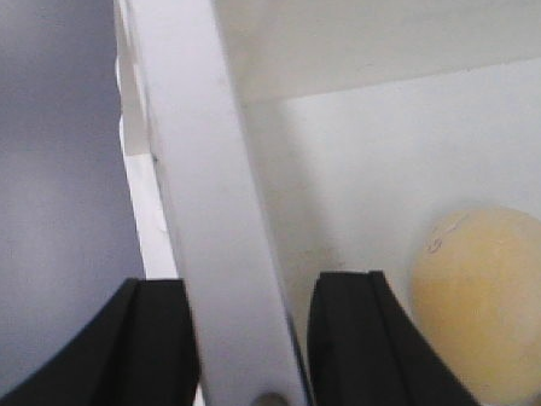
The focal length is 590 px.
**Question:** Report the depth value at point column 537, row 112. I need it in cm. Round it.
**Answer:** 38 centimetres.

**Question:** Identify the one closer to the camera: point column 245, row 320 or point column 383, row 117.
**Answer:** Point column 245, row 320.

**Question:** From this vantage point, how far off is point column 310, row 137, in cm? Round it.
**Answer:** 35 centimetres.

